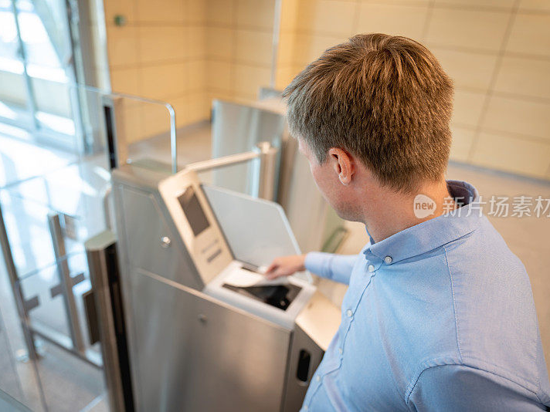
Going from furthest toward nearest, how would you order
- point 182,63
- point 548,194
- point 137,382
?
point 182,63
point 548,194
point 137,382

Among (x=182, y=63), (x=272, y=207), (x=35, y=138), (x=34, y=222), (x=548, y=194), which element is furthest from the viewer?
(x=182, y=63)

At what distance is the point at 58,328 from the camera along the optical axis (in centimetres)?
205

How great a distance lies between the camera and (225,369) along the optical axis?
1237 mm

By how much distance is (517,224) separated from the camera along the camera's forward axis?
2546 millimetres

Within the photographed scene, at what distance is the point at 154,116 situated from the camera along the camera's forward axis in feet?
6.27

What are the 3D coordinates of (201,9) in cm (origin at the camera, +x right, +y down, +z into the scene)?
(-91, -243, 473)

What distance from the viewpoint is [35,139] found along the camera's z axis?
121 inches

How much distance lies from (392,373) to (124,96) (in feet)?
3.73

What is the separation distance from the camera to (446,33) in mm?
3985

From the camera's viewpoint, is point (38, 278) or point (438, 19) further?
point (438, 19)

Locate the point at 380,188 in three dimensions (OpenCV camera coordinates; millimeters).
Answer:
(179, -29, 650)

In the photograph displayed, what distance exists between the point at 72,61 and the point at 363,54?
3.75 meters

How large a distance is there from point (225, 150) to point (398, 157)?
1.76 m

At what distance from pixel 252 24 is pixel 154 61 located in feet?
4.19

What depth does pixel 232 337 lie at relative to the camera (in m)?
1.17

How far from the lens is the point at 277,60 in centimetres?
457

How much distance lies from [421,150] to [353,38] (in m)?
0.24

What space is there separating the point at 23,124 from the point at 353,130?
321 centimetres

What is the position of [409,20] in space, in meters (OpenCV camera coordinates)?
(1.43, -1.98, 4.07)

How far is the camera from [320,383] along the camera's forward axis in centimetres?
84

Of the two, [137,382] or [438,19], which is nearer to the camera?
[137,382]

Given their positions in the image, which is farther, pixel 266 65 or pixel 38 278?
pixel 266 65
